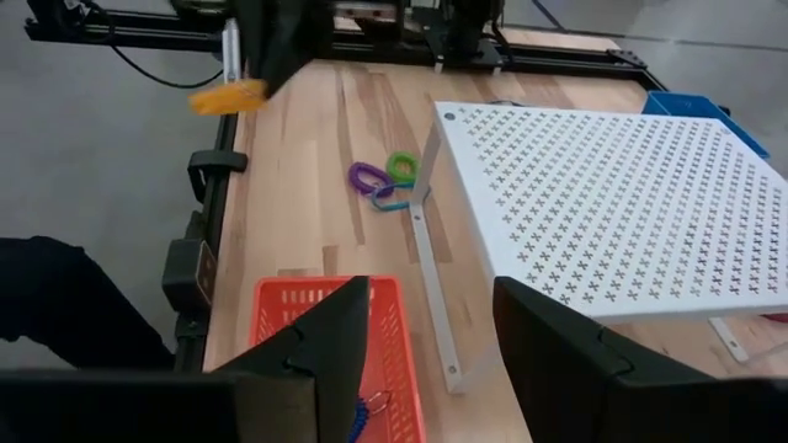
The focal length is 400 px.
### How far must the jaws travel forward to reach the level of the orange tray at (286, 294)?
roughly 18.3 centimeters

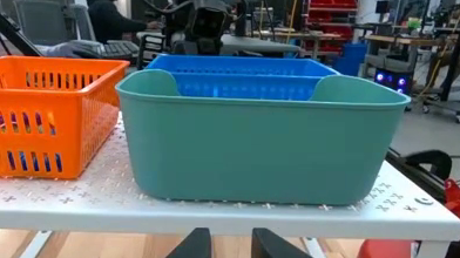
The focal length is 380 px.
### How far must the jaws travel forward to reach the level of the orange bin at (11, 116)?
roughly 11.6 centimeters

